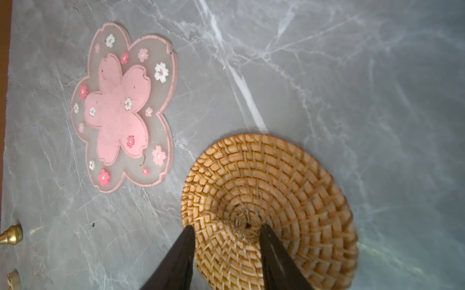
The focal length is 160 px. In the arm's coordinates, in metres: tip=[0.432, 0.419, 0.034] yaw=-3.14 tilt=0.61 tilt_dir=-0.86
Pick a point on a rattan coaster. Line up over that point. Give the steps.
Rattan coaster: at (289, 180)
Spot straight below the gripper: (235, 225)
Offset right in the picture ≈ 0.032 m
Offset up in the picture ≈ 0.031 m
Picture right, in the arm's axes = (cos(yaw), sin(yaw)) = (cos(-3.14), sin(-3.14)) = (-1.000, -0.002)
Picture up, in the arm's axes = (-sin(yaw), cos(yaw)) = (0.002, -1.000)
Move = offset right × picture right + offset up × picture up = 0.032 × (-1.000, -0.002) + 0.031 × (0.002, -1.000) = (-0.032, -0.031) m
Goal = tip + move = (0.432, 0.419) + (-0.032, -0.031) = (0.400, 0.388) m
Distance to move = √((-0.032)² + (-0.031)²) = 0.045 m
Lined up before moving (within 0.02 m)? 0.045 ≥ 0.02, so no
